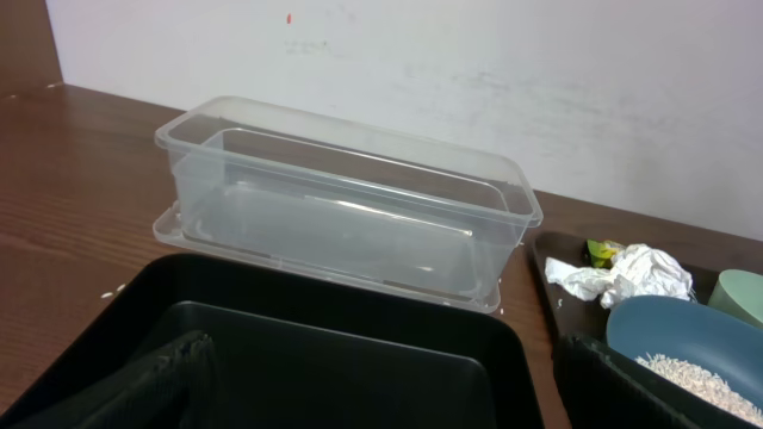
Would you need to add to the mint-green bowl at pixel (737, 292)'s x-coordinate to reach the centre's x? no
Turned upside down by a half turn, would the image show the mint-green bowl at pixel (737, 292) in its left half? yes
